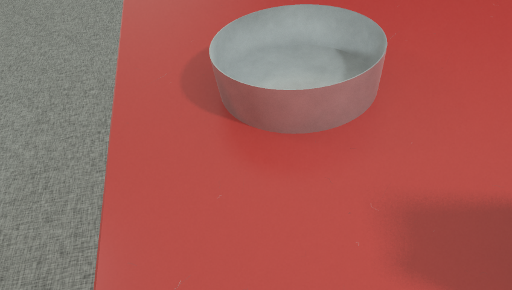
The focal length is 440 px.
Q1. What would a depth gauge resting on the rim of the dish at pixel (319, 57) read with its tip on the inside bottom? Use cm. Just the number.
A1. 4

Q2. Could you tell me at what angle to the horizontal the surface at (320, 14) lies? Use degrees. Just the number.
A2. 86

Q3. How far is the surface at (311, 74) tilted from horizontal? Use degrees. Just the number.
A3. 0

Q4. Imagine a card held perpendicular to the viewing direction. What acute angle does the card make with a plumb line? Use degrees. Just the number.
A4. 40

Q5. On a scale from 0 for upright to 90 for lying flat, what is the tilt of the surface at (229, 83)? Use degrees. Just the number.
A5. 4

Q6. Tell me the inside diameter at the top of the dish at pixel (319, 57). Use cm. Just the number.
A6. 14

